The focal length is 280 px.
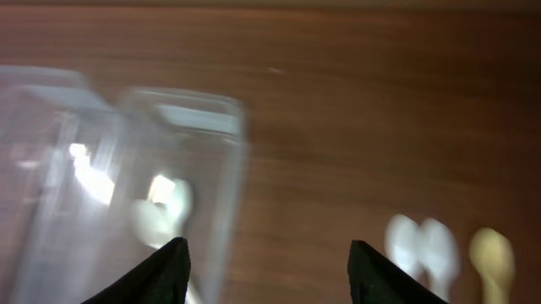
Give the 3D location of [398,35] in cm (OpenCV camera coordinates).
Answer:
(18.5, -16.5, 38.7)

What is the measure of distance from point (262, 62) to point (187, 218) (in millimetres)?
233

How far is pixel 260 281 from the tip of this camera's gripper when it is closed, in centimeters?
25.4

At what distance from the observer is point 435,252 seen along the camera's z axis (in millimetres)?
313

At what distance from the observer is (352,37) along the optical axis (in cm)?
38.9

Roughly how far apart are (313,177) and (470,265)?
203 mm

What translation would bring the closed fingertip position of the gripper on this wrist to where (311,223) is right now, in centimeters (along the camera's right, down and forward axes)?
(5.3, 5.3, 23.7)

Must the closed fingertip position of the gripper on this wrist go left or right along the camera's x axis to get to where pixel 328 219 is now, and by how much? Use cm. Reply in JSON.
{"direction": "right", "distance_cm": 7.3}

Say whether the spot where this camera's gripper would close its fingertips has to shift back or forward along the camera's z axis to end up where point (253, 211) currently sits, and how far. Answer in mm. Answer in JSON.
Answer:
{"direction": "forward", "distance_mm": 244}

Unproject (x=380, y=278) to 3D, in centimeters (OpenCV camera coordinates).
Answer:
(2.8, 3.2, 6.8)

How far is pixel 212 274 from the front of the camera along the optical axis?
1.062 feet

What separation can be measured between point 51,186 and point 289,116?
0.330 m

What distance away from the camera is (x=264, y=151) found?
356 mm

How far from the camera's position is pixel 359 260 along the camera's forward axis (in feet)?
0.274

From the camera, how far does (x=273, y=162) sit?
35.2 centimetres

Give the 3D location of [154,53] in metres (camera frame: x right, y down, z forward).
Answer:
(-0.167, -0.143, 0.401)

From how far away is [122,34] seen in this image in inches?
16.25

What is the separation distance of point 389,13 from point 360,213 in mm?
291

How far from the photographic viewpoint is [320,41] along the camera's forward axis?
390mm

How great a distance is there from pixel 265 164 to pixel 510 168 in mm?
301

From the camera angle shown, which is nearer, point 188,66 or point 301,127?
point 301,127

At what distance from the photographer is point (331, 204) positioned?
33.6cm

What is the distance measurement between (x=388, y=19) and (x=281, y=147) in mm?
245

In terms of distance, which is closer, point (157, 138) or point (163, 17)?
point (157, 138)
